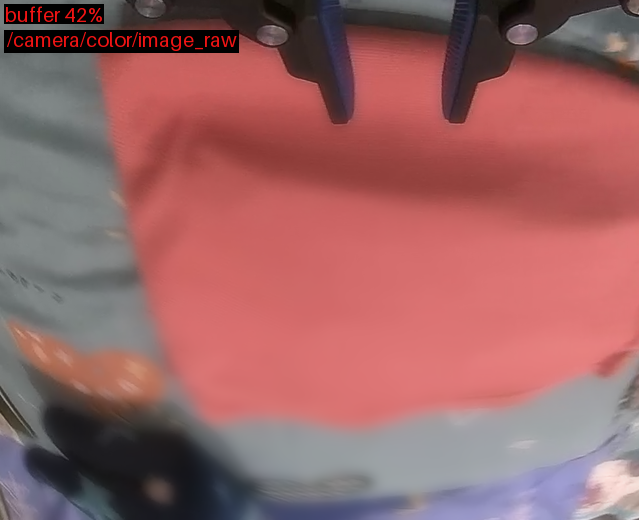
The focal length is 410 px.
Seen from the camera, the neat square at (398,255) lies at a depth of 202 mm.
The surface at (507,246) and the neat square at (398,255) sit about 59 mm from each other.
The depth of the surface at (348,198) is 178 mm.
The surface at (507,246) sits 200 mm from the camera.
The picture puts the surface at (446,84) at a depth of 98 mm.
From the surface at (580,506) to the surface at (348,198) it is 1155 mm.
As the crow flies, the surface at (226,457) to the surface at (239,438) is 48 mm.
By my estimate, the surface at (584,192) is 189 mm from the camera.
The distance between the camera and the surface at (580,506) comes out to 793 mm.
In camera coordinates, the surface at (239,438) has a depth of 340 mm.
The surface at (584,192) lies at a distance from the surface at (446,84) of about 146 mm.
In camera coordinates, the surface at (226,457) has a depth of 366 mm.
